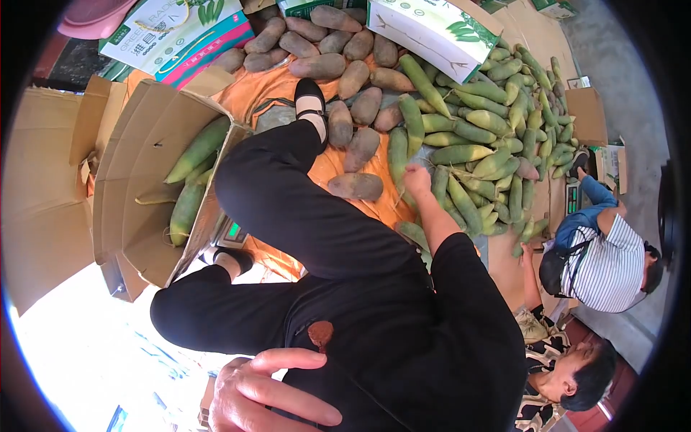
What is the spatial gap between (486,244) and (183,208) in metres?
1.067

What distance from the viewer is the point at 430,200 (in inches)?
17.43

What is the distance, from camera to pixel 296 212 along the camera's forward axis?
29.8 cm

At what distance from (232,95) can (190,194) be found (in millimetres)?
379

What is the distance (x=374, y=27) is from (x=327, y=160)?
0.465 metres

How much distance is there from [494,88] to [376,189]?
55.6 cm

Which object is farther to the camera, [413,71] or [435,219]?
[413,71]

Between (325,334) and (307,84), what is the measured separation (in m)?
0.639

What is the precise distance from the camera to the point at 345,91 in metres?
0.573

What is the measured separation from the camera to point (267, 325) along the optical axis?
0.367 m

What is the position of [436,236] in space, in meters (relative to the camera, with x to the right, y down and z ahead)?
(0.180, 0.041, 0.382)

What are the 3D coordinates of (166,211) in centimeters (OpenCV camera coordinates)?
(-44.2, -0.7, 43.8)

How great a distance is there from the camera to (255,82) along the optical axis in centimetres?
56.3

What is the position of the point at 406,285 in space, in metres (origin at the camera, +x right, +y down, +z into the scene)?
(0.114, 0.121, 0.353)

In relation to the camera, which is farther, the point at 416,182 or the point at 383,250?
the point at 416,182

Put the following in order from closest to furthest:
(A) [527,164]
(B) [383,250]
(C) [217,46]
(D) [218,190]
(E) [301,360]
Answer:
(E) [301,360] → (D) [218,190] → (B) [383,250] → (C) [217,46] → (A) [527,164]

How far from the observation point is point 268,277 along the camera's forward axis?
2.398 feet

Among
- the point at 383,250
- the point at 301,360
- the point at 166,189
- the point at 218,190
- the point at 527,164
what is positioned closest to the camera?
the point at 301,360

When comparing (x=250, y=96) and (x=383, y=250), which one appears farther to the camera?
(x=250, y=96)

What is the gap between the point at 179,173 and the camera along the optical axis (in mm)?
390

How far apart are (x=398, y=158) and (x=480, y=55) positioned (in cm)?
40.1

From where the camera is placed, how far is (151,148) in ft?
0.932

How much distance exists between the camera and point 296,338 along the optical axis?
0.326 meters
